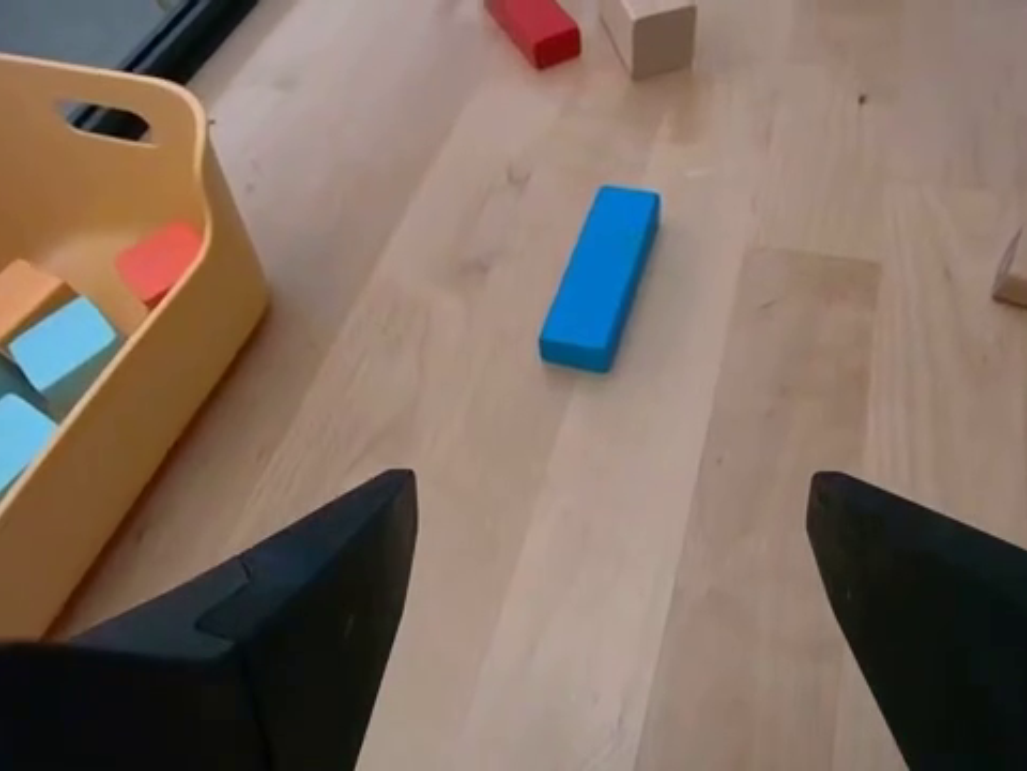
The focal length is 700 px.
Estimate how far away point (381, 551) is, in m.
0.089
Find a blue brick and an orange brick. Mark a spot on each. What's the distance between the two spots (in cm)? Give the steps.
Blue brick: pixel (589, 313), depth ≈ 23.7 cm
Orange brick: pixel (22, 296), depth ≈ 24.6 cm
Difference in the image plane ≈ 20.3 cm
Depth difference = 24.6 - 23.7 = 0.9 cm
Total distance = √(difference in the image plane² + depth difference²) = √(20.3² + 0.9²) = 20.3 cm
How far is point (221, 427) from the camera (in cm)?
24.8
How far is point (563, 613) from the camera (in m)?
0.200
